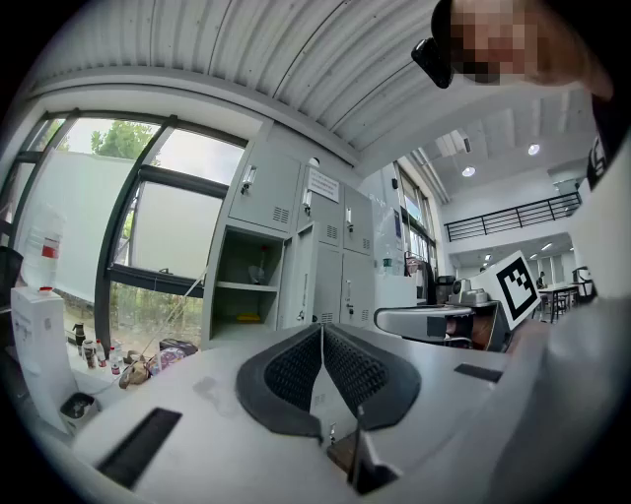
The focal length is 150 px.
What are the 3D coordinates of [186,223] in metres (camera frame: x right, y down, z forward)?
(-1.076, -0.224, 0.980)

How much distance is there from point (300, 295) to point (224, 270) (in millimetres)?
567

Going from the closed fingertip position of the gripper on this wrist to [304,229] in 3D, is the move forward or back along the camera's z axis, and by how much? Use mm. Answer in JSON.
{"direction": "forward", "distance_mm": 361}

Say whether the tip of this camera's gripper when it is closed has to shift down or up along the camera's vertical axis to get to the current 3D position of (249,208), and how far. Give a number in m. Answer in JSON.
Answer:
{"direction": "up", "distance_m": 0.227}

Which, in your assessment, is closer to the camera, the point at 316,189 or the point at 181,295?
the point at 316,189

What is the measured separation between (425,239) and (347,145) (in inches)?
158.74

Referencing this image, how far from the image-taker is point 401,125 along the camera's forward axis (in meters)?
1.19

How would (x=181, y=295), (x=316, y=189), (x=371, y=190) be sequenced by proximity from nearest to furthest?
(x=316, y=189) → (x=181, y=295) → (x=371, y=190)

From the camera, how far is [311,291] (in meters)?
0.39

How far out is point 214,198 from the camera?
110.8cm

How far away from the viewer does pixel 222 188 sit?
110.2 centimetres

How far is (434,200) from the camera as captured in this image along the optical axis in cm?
498.2

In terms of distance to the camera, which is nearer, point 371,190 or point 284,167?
point 284,167

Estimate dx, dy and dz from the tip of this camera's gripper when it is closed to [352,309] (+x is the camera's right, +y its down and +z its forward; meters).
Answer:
(0.166, 0.246, 0.611)

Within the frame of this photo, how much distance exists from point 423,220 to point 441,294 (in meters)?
3.37

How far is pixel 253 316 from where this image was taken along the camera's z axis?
0.78m

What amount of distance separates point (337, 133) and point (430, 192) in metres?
5.36

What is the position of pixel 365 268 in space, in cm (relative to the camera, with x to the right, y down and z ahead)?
(29.3, 10.7, 90.2)

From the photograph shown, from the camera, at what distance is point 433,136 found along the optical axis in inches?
40.64

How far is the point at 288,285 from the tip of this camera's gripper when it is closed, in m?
0.42

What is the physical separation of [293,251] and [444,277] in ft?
9.81

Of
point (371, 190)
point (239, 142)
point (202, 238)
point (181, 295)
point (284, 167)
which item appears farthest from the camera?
point (371, 190)

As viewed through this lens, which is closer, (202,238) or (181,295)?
(181,295)

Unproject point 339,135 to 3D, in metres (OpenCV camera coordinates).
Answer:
(0.260, -1.414, 1.538)

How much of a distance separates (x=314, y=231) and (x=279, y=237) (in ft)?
0.81

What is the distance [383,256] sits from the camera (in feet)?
3.46

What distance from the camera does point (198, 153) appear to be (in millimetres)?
1042
